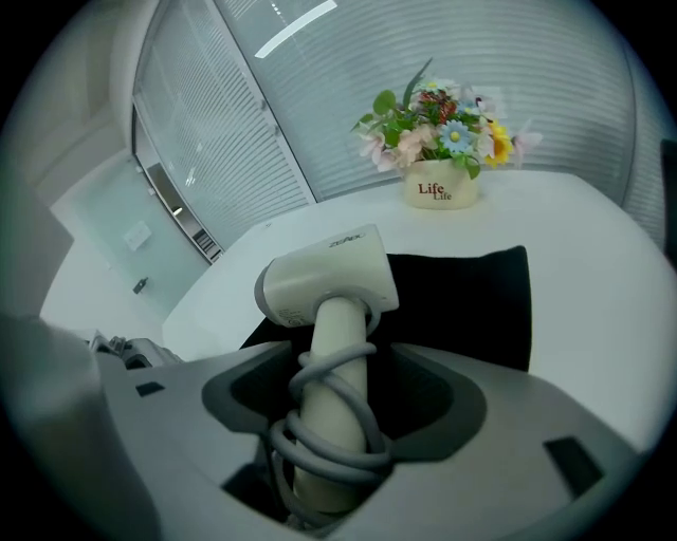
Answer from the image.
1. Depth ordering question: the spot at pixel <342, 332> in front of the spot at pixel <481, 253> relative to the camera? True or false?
True.
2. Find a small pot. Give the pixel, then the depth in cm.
<439, 189>, 19.9 centimeters
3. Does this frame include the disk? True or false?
False.
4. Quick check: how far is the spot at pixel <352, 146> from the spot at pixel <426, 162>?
Around 27.9 centimeters, point to point.
